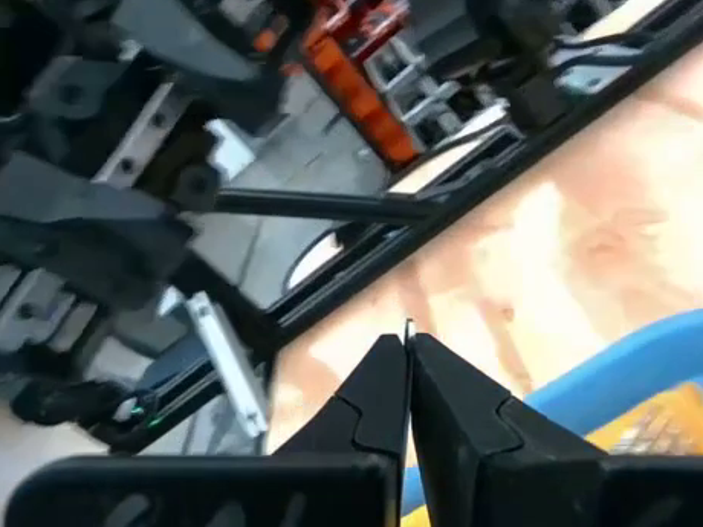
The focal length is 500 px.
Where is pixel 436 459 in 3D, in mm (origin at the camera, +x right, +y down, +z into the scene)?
(14, 32, 80)

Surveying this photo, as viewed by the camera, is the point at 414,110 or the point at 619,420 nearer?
the point at 619,420

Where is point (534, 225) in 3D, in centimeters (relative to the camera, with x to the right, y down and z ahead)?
(14.3, -3.0, 38.4)

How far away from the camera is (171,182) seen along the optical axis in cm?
19.1

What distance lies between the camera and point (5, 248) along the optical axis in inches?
5.89

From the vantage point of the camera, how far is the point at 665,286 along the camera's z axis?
0.875 ft

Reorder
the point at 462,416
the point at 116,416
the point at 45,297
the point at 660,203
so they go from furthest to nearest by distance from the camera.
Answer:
the point at 116,416 > the point at 660,203 > the point at 45,297 > the point at 462,416

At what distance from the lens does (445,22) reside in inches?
15.15

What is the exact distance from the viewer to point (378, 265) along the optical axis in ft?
1.61

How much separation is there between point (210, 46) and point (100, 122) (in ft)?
0.19

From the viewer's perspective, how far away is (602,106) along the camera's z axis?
420mm

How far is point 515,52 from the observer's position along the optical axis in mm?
403

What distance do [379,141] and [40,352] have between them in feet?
7.51

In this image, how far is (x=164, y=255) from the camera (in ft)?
0.46

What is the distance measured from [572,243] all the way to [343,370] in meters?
0.21

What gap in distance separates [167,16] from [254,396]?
37.0 cm

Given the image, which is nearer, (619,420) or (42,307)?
(42,307)

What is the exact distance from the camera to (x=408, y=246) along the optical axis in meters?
0.48

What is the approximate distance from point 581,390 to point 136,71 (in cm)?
23.4

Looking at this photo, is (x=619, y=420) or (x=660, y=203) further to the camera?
(x=660, y=203)

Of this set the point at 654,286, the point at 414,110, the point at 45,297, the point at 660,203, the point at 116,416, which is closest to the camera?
the point at 45,297

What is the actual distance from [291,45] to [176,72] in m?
0.07

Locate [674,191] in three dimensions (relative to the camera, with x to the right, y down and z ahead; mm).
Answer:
(204, -45, 308)
